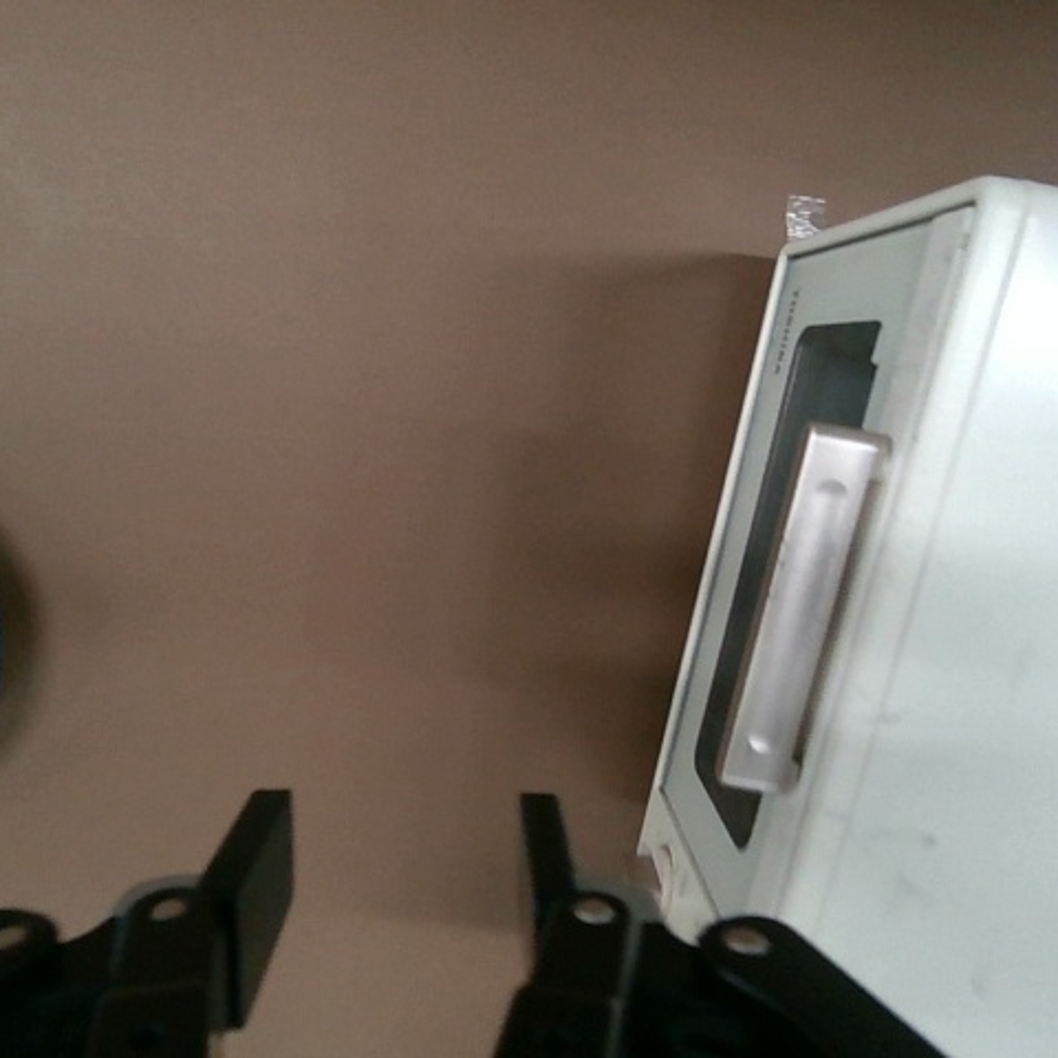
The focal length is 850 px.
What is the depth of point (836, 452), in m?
0.29
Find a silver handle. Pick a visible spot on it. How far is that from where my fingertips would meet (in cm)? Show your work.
Where the fingertips would meet: pixel (417, 822), depth ~ 15.5 cm
Silver handle: pixel (840, 463), depth ~ 28.9 cm
Ahead = object depth - fingertip depth = 28.9 - 15.5 = 13.4 cm
Right of the fingertips ~ 13.6 cm
Down from the fingertips ~ -7.6 cm
Distance = sqrt(ahead**2 + right**2 + down**2) = sqrt(13.4**2 + 13.6**2 + (-7.6)**2) = 20.5 cm
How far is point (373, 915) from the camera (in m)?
0.54
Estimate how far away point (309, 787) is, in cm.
51.7
